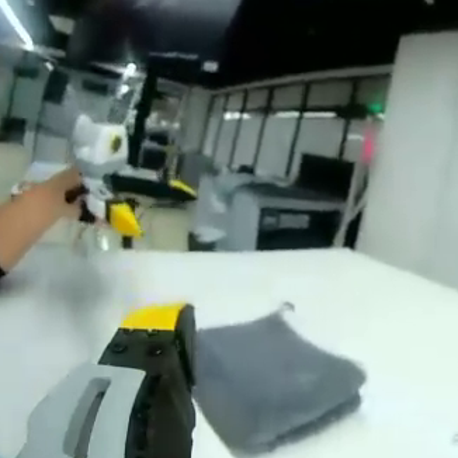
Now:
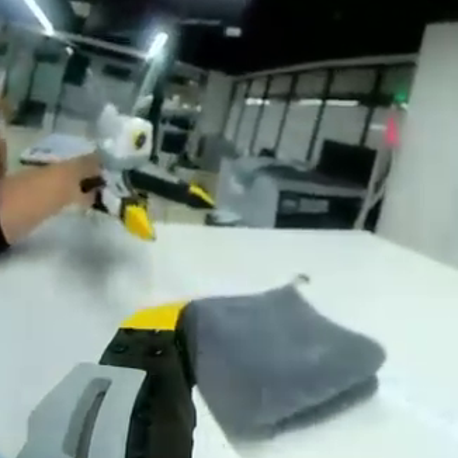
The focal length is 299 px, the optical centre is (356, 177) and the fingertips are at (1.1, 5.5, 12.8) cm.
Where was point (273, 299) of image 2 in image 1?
[260, 327]
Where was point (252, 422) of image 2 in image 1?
[251, 439]
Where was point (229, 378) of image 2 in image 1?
[226, 397]
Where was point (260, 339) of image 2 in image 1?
[251, 365]
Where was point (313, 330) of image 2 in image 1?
[300, 356]
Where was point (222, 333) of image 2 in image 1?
[216, 361]
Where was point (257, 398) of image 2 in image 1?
[253, 417]
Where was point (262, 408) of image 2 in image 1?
[258, 426]
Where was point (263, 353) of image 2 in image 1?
[255, 378]
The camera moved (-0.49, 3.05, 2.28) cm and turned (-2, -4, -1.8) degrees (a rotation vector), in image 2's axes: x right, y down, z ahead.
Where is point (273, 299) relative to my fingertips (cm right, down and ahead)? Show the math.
Same point in image 1: (260, 327)
Lens distortion: too large to triangulate
Depth by eye: about 33.7 cm
Right of the camera: about -10.2 cm
Down from the camera: about 15.1 cm
From the fingertips = (right, down, depth) - fingertips = (-10.2, 15.1, 33.7) - (1.1, 5.5, 12.8) = (-11.3, 9.6, 20.9) cm
If I closed now, would that point be between the fingertips? no
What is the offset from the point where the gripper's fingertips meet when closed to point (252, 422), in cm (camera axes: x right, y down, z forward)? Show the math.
Same point in image 1: (251, 439)
Lens distortion: too large to triangulate
Depth by eye: about 16.7 cm
Right of the camera: about -8.3 cm
Down from the camera: about 19.5 cm
From the fingertips = (right, down, depth) - fingertips = (-8.3, 19.5, 16.7) - (1.1, 5.5, 12.8) = (-9.4, 14.0, 3.9) cm
If I closed now, would that point be between the fingertips? no
